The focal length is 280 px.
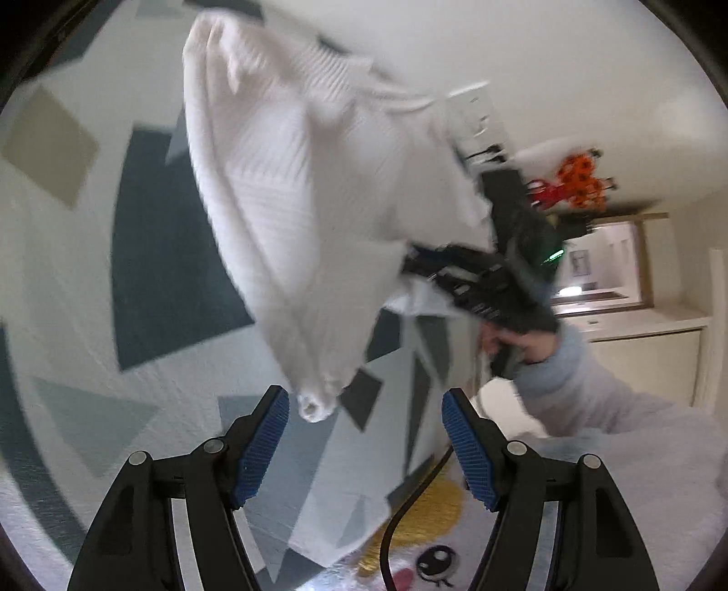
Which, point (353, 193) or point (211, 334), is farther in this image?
point (353, 193)

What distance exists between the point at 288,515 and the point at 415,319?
0.845 ft

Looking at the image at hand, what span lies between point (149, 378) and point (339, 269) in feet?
0.488

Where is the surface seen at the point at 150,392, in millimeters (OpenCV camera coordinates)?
(-107, 39, 106)

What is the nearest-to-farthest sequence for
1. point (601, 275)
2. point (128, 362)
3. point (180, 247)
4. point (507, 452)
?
point (507, 452), point (128, 362), point (180, 247), point (601, 275)

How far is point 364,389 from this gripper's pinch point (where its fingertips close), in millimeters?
128

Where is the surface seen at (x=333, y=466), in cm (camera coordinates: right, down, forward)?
(-2.6, 12.9, 21.2)

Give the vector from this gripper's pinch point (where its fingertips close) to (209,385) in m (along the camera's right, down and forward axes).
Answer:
(-0.086, 0.005, 0.006)

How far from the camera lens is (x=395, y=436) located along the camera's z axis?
289mm

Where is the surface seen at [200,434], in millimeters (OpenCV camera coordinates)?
(-91, 67, 127)

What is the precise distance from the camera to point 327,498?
20.1 cm

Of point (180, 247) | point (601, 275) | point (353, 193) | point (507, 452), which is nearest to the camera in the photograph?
point (507, 452)

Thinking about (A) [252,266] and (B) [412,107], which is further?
(B) [412,107]

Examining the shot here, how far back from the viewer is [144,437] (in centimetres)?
9.9

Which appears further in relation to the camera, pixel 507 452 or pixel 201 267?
pixel 201 267

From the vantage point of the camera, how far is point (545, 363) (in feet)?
0.941

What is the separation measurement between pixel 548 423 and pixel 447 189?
0.405 meters

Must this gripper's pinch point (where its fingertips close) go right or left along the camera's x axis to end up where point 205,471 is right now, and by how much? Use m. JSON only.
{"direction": "left", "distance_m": 0.044}

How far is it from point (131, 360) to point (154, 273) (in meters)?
0.046

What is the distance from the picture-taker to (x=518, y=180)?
2.294ft

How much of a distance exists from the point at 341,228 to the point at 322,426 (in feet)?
0.521

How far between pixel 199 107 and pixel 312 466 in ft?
0.888

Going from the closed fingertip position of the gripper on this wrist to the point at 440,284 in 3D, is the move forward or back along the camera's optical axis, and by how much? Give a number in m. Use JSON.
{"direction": "forward", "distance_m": 0.108}

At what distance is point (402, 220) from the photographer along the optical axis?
29.4 cm

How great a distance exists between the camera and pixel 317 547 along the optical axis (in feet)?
0.593

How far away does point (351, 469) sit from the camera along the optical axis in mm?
229

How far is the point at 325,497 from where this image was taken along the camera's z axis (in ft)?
0.654
